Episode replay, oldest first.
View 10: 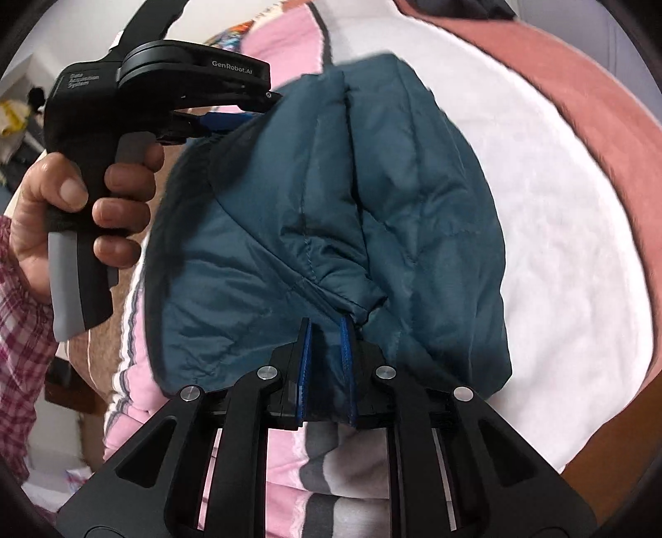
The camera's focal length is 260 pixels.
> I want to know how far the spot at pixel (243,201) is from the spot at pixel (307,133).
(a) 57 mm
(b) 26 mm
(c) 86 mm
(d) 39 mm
a
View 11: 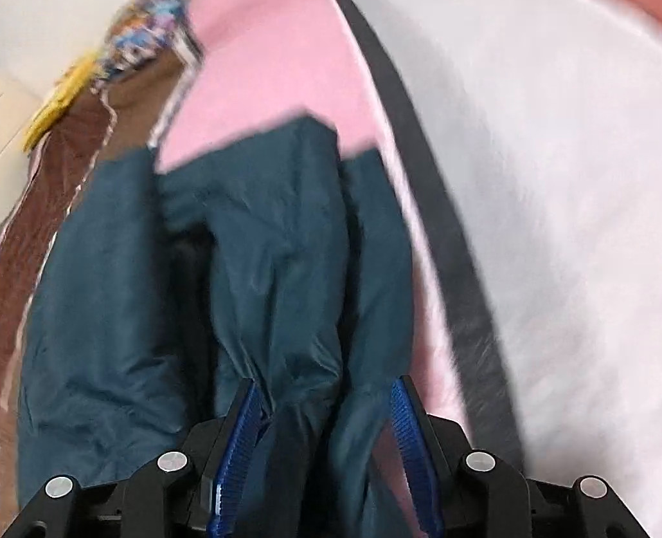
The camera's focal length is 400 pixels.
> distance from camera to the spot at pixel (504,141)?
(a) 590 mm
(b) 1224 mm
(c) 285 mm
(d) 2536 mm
c
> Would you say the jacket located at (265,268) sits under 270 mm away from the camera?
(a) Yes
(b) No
a
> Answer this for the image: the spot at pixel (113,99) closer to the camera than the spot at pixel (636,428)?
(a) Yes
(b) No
b
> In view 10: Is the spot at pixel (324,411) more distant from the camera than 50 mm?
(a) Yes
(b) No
a
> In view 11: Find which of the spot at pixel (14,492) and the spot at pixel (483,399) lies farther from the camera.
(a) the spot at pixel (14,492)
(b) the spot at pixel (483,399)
a
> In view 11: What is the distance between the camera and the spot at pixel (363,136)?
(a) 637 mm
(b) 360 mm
b
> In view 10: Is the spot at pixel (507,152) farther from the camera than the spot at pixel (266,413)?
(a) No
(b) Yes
b
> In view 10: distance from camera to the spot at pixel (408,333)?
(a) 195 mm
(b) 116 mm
b
